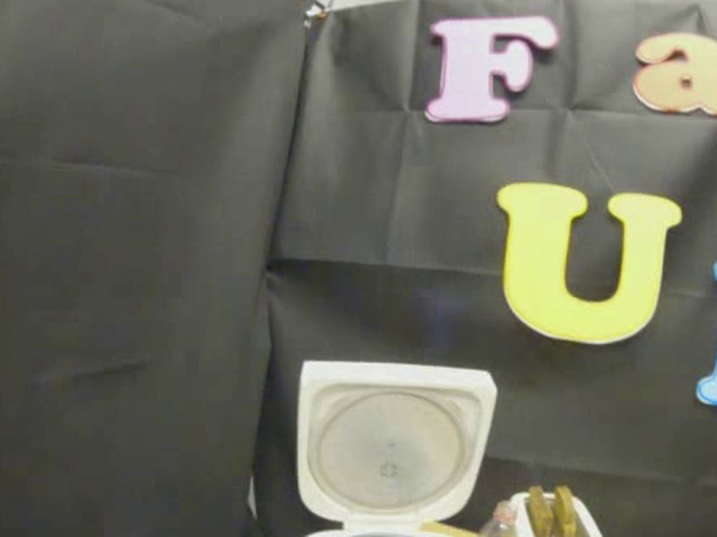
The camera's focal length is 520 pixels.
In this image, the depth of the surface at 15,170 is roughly 73.2 centimetres.
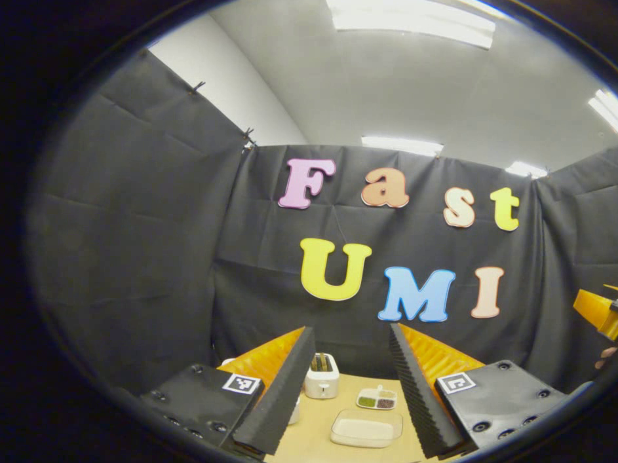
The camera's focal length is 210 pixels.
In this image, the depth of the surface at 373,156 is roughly 117.7 centimetres.
